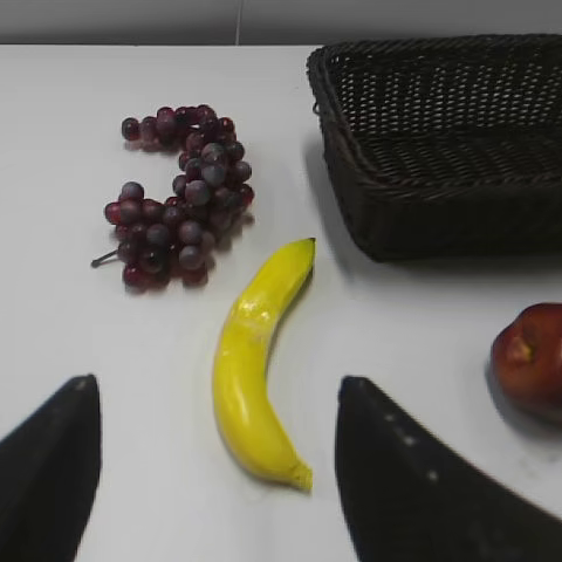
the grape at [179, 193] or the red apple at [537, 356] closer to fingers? My pick is the red apple.
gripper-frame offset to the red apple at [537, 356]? It's 19.6 centimeters right, 10.3 centimeters down and 20.8 centimeters forward in the gripper's frame.
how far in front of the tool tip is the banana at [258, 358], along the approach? About 22.8 centimeters.
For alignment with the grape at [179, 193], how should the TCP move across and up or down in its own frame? To center the grape at [179, 193] on the tool axis, the gripper moves 2.7 centimeters left and 4.5 centimeters down.
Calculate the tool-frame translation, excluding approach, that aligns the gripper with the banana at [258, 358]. In the tool frame, pointing the fingers straight at the banana at [258, 358] calls for a shift of 3.0 centimeters right and 11.8 centimeters down.
